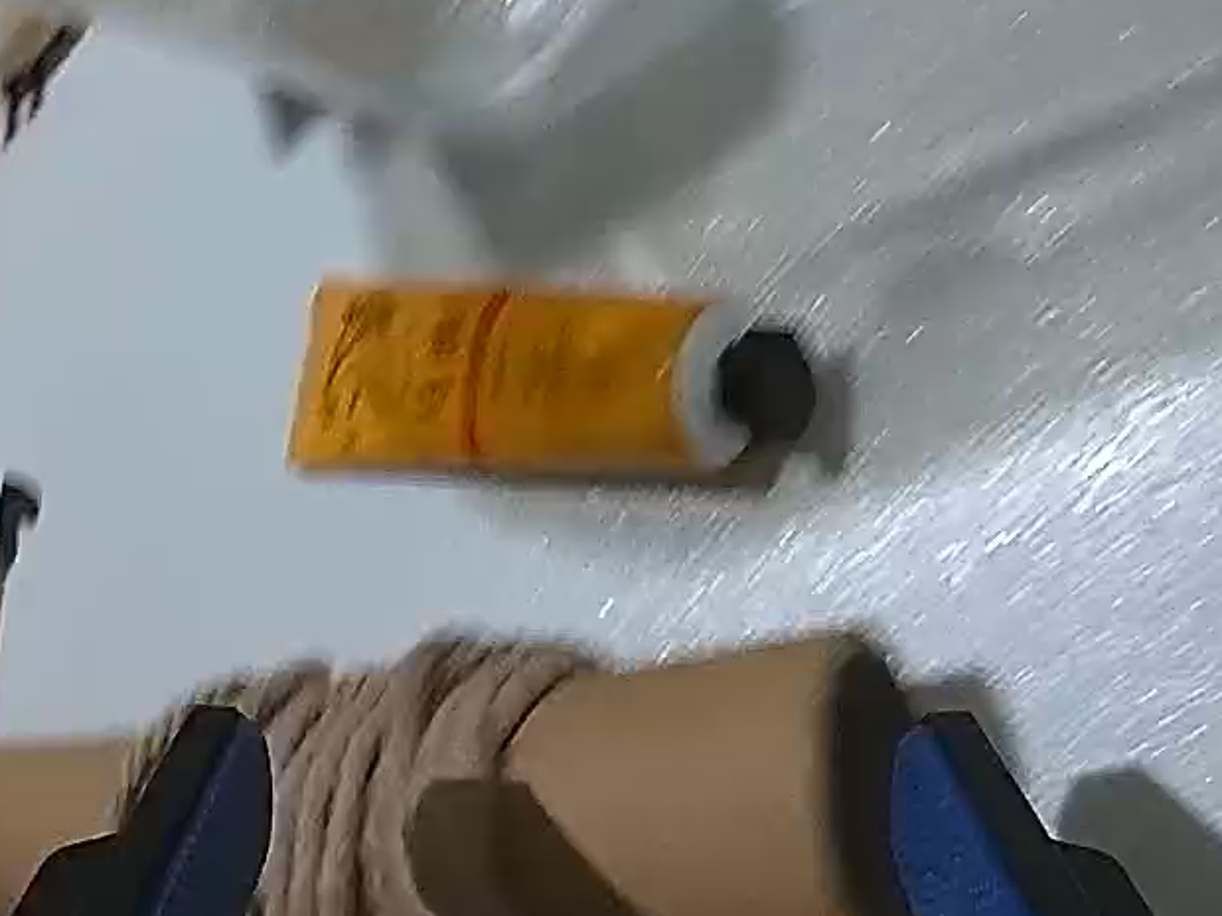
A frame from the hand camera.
(1) will need to grip the orange tube, how wide is it
(in millimetres)
Solution: 27 millimeters.
(2) Tell me the distance between the camera and the orange tube. (in millimetres)
Solution: 174 millimeters.
